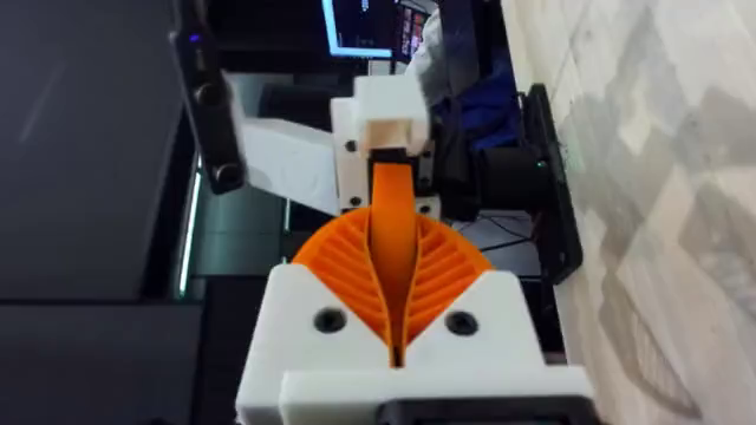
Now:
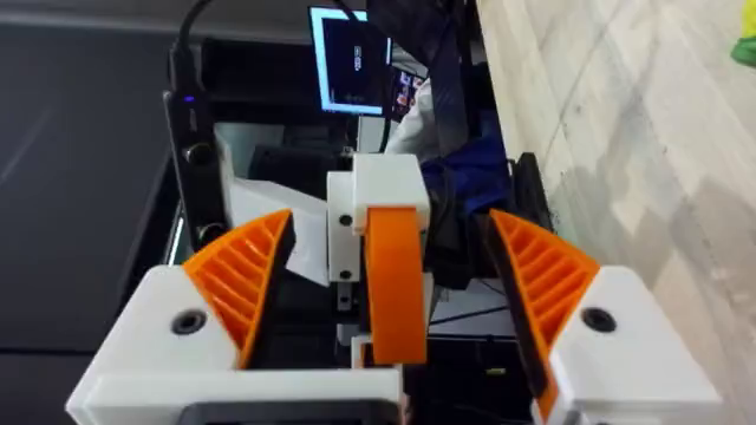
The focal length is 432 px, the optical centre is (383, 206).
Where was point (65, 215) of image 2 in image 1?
[85, 171]
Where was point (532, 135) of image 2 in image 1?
[542, 64]
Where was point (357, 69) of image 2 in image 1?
[364, 9]
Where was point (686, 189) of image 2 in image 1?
[691, 105]
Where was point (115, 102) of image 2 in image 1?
[122, 55]
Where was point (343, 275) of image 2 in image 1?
[352, 202]
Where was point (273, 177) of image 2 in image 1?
[282, 115]
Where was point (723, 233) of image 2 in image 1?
[724, 145]
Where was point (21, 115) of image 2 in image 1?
[32, 72]
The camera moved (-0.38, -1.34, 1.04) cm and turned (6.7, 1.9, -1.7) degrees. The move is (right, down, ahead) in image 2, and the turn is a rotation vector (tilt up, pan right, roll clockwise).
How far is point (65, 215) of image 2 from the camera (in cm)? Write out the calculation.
Match in image 1: (85, 171)
Lens distortion: small
Corrected for the turn = (85, 171) rotated by (-6.7, -1.9, 1.7) degrees = (65, 212)
Disparity in y = 212 - 215 = -3 px, too small to triangulate
Estimated depth ~ 181.0 cm
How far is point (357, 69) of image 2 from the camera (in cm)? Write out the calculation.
Match in image 1: (364, 9)
Lens distortion: small
Corrected for the turn = (364, 9) rotated by (-6.7, -1.9, 1.7) degrees = (356, 66)
Disparity in y = 66 - 69 = -3 px, too small to triangulate
Estimated depth ~ 182.8 cm
